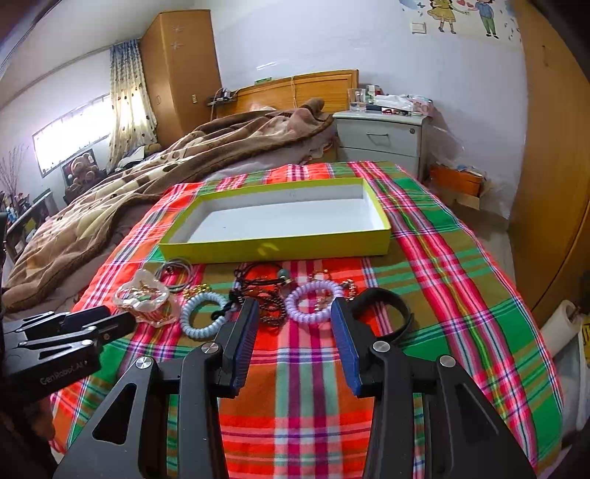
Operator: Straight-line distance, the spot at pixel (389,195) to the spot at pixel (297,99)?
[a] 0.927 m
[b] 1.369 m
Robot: [b]
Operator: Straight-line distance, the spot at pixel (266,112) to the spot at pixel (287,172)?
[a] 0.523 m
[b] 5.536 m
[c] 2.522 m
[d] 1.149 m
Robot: [d]
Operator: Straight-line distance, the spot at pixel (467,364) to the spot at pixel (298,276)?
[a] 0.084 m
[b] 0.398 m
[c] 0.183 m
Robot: [c]
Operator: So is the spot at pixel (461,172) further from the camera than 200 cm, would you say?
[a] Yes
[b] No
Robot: [b]
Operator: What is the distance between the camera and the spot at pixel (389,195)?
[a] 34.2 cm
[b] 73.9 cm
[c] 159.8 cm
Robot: [a]
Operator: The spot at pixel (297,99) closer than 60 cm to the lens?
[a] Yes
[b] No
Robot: [b]
